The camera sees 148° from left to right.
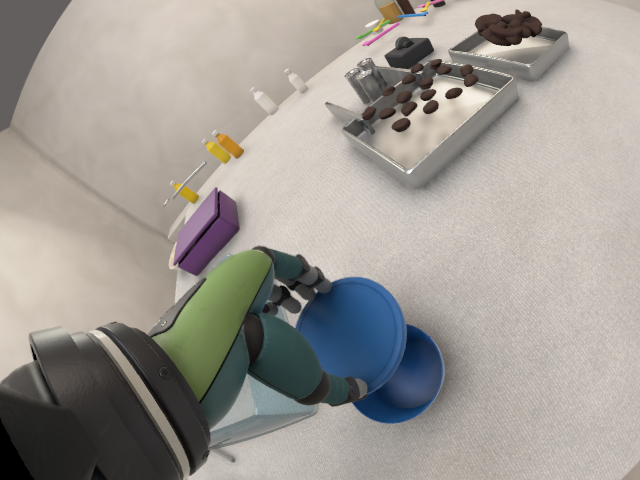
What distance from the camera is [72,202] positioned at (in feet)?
4.28

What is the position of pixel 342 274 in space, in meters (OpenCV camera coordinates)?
(0.034, 0.052, 0.366)

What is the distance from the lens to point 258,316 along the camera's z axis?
10.2 cm

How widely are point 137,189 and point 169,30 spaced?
1.39m

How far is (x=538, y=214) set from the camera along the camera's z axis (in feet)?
0.72

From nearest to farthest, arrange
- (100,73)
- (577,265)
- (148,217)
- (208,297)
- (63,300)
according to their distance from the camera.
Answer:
(208,297)
(577,265)
(63,300)
(100,73)
(148,217)

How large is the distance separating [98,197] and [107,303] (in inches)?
43.54

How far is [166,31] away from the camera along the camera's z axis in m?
1.10

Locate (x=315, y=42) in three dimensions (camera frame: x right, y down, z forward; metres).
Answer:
(-0.036, -1.601, 1.556)

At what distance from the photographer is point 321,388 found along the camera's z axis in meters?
0.10

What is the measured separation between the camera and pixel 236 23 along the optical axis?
1.27 metres

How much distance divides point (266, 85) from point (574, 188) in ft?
6.69

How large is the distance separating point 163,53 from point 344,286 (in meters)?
2.11

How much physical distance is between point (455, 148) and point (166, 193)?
2280 millimetres

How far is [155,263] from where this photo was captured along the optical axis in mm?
1856

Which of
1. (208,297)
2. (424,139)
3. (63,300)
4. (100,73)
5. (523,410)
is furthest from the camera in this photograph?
(100,73)

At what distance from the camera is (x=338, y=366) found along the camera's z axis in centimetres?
17.7

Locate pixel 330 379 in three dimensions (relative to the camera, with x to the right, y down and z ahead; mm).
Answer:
(6, 74, 117)

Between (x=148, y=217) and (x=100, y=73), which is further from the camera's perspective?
(x=148, y=217)

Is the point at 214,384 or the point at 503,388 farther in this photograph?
the point at 503,388

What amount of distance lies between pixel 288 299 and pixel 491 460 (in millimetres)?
270

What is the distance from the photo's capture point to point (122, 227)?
5.665 feet
